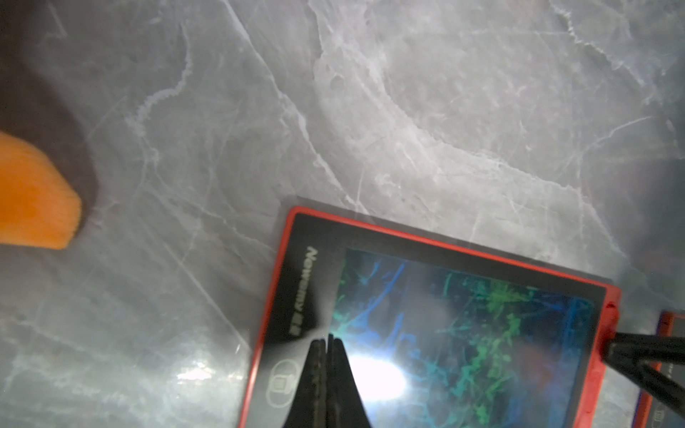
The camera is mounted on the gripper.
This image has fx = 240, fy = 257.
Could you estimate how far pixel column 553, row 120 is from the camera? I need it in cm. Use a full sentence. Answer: Relative to the camera, pixel column 553, row 120 sits at a depth of 14 centimeters.
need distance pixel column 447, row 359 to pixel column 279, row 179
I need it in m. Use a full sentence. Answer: Between pixel column 447, row 359 and pixel column 279, row 179, the distance is 0.12 meters.
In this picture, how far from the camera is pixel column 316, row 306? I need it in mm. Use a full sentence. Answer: Pixel column 316, row 306 appears at a camera distance of 107 millimeters.
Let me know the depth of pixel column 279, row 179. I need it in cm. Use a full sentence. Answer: Pixel column 279, row 179 appears at a camera distance of 10 centimeters.
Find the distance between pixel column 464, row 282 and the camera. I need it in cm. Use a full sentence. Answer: The estimated depth of pixel column 464, row 282 from the camera is 12 centimeters.
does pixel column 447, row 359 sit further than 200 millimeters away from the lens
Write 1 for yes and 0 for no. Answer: 0
